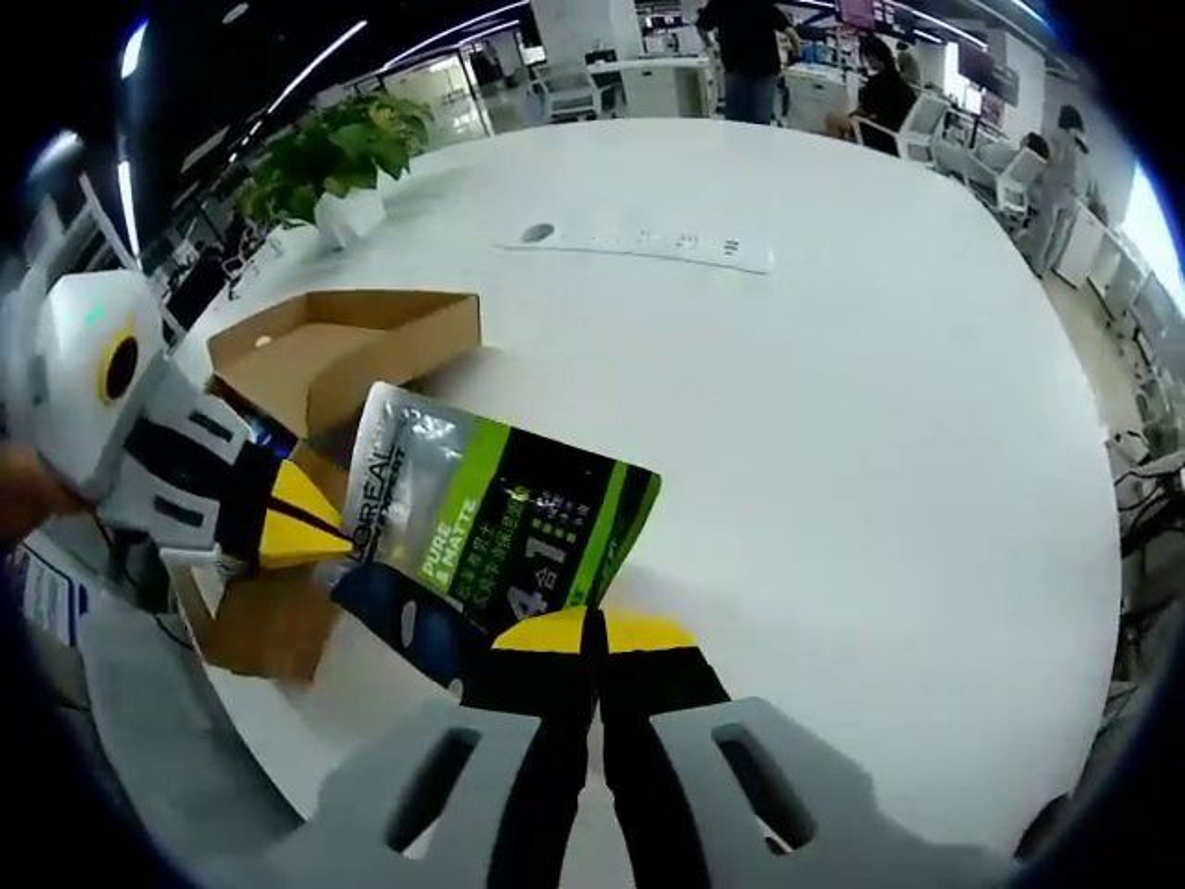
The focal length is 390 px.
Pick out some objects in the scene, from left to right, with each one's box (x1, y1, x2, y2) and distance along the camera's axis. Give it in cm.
open cardboard box: [170, 291, 481, 682]; 26.9 cm
dark blue item: [246, 415, 298, 459]; 23.2 cm
dark blue item: [331, 563, 493, 687]; 14.7 cm
white power strip: [498, 222, 774, 274]; 30.9 cm

